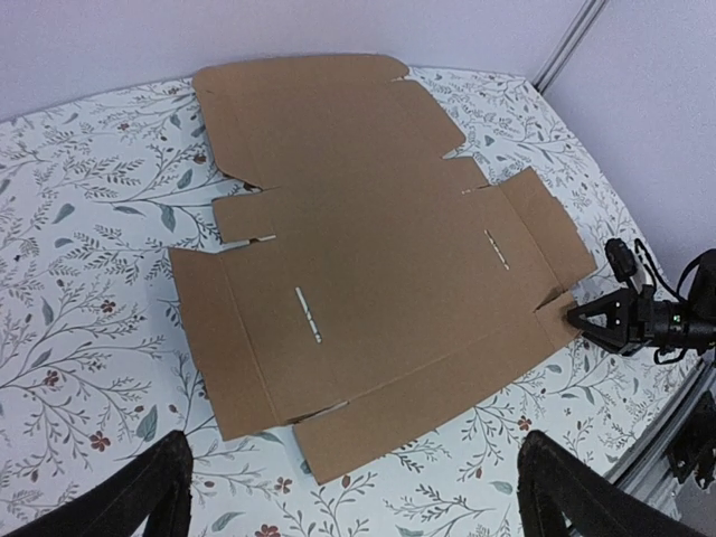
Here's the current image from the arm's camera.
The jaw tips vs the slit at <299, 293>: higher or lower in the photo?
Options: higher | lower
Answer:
lower
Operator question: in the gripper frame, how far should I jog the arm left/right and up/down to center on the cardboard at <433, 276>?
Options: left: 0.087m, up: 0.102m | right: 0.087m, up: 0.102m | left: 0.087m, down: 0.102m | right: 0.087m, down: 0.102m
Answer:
right: 0.087m, down: 0.102m
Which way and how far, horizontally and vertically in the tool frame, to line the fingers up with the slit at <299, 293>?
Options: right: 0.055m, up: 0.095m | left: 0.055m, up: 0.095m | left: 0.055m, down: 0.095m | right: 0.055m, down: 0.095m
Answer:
left: 0.055m, down: 0.095m
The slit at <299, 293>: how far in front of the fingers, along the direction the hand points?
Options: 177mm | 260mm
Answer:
260mm
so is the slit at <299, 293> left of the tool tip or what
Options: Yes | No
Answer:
Yes
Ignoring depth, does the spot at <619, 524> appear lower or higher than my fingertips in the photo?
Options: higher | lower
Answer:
lower
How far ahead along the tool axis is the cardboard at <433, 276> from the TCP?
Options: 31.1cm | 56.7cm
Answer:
31.1cm
